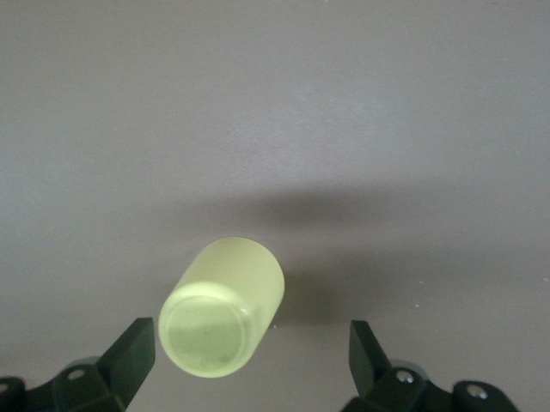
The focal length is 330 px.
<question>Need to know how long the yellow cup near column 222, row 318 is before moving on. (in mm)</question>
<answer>100</answer>
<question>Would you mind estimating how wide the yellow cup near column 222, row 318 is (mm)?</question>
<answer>59</answer>
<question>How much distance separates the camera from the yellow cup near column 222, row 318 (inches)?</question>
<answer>7.0</answer>
